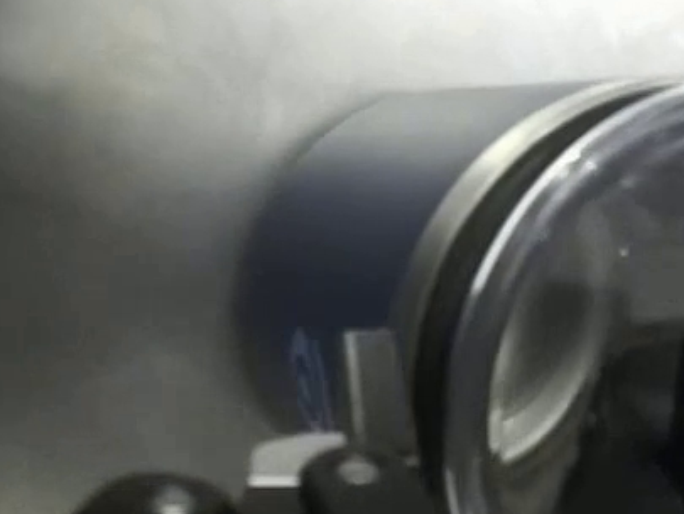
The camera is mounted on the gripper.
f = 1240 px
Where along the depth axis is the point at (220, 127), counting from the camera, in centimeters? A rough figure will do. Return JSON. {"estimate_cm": 25}
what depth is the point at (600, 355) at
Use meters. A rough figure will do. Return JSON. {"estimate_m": 0.18}
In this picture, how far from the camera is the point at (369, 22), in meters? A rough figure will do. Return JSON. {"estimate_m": 0.26}
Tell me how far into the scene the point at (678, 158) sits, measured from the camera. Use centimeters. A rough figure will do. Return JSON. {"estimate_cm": 18}
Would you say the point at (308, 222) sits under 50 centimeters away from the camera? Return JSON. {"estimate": true}
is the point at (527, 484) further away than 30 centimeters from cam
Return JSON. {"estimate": false}
